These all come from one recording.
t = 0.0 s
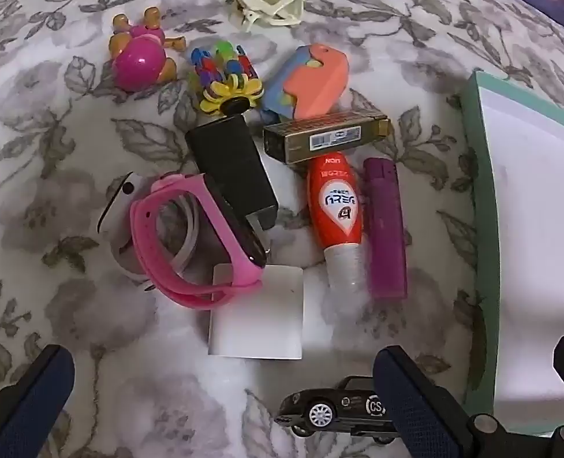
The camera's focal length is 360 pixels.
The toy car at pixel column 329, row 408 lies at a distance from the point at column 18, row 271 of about 0.188 m.
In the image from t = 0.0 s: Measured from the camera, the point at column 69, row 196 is 0.187 m away.
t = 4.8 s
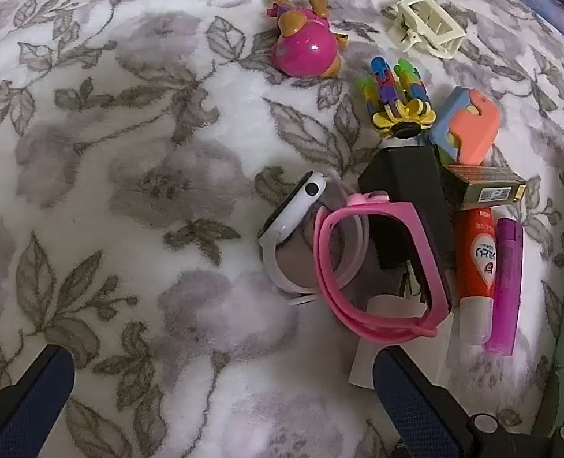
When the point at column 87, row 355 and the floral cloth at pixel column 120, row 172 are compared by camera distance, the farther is the floral cloth at pixel column 120, row 172.
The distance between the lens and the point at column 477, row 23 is 0.250 m.
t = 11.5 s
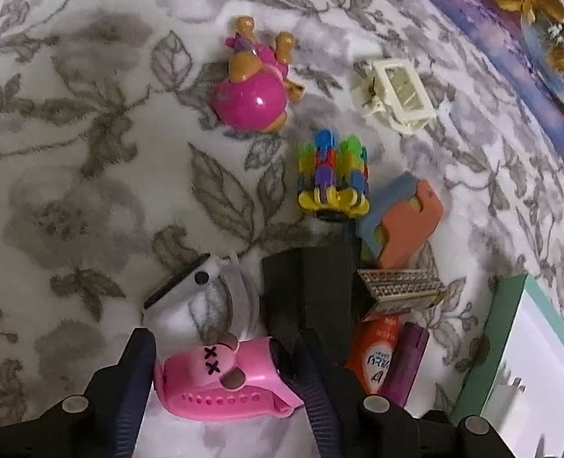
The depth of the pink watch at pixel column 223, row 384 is 0.108 m.
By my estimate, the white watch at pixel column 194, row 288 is 0.136 m from the camera.
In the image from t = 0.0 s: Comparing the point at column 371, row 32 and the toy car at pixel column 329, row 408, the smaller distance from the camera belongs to the toy car at pixel column 329, row 408.
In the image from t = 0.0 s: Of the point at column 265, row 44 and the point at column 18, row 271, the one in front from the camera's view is the point at column 18, row 271.
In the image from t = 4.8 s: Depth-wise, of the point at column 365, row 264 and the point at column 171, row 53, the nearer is the point at column 365, row 264.
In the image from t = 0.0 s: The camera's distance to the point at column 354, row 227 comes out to 0.177 m.
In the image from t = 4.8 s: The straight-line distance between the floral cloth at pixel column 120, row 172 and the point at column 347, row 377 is 0.161 m.
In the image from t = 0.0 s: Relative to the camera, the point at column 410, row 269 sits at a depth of 0.191 m.
